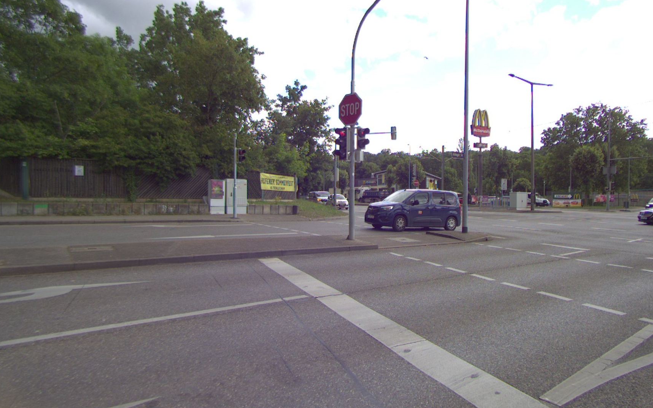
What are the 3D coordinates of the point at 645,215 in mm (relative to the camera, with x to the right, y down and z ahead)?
(17786, 616, 20504)

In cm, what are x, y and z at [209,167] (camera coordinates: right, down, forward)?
(-634, -190, 2039)

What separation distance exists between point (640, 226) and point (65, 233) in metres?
22.4

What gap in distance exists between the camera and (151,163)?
18.1 metres

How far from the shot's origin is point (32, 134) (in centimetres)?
1633

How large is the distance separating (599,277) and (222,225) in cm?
1195

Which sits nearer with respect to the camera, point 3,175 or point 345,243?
point 345,243

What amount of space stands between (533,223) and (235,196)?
15.4 meters

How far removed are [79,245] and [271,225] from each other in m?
7.85

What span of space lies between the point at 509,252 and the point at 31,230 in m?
13.8

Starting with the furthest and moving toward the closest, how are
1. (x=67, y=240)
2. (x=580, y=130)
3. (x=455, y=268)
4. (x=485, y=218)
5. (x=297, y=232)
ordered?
(x=580, y=130) → (x=485, y=218) → (x=297, y=232) → (x=67, y=240) → (x=455, y=268)

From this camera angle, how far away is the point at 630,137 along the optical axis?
56.8 m

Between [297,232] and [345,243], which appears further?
[297,232]

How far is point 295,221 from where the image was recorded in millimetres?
17347

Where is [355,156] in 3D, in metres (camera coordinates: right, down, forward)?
(0.85, -1.33, 11.01)

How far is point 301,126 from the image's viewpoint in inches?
1671

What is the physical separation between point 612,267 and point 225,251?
8.41 m

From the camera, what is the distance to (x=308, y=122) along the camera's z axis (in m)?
39.5

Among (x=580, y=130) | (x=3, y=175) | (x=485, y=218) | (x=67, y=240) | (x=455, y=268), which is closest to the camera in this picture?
(x=455, y=268)

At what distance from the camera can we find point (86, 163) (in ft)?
56.7

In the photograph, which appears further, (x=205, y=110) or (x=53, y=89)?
(x=205, y=110)

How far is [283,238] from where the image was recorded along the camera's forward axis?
33.7 feet

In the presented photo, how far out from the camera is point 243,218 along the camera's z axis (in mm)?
18038
